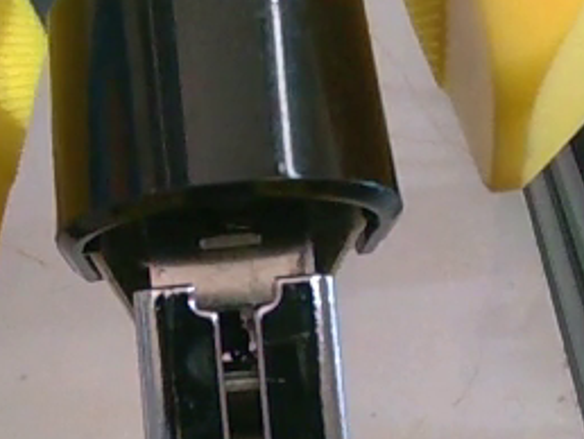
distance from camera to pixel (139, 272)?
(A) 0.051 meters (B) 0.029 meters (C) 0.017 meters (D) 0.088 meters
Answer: D
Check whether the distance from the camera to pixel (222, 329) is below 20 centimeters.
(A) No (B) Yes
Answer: B
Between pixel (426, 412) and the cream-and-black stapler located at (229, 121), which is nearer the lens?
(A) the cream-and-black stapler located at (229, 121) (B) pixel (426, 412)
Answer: A
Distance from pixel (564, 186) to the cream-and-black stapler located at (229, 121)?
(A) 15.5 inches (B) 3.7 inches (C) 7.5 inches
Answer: A
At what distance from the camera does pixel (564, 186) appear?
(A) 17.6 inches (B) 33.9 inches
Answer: A
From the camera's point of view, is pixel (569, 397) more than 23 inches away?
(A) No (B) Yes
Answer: A
